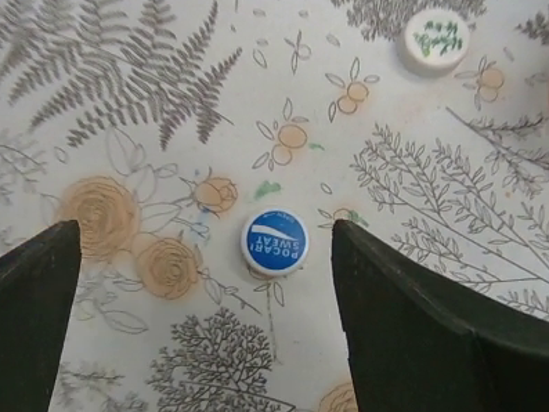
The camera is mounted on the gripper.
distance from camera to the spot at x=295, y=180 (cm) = 24.9
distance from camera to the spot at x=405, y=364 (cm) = 10.0
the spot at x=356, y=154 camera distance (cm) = 25.1
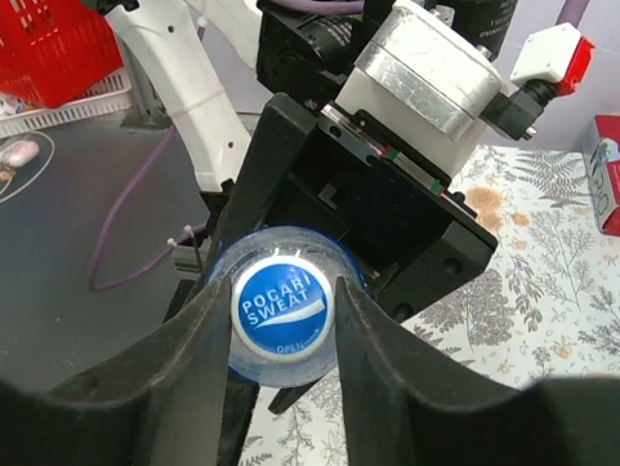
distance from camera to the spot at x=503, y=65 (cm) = 69.3
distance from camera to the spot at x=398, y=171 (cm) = 20.6
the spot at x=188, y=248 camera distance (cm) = 64.3
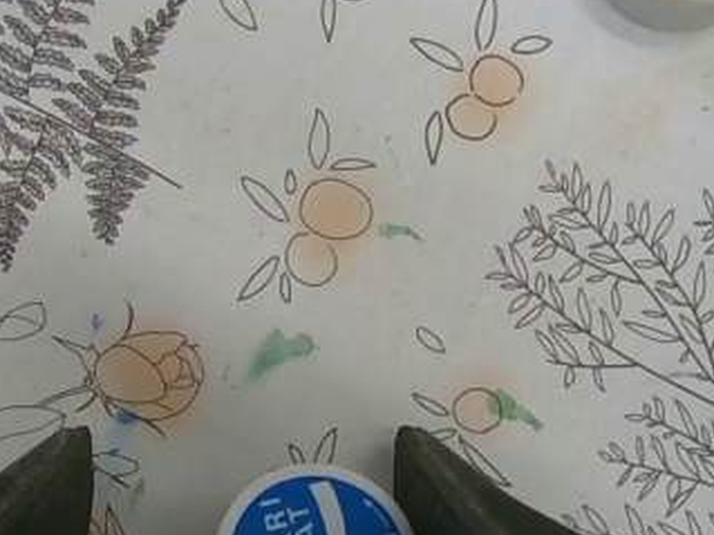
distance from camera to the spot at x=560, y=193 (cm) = 16.1
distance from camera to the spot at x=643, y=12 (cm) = 16.4
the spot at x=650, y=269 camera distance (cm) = 16.1
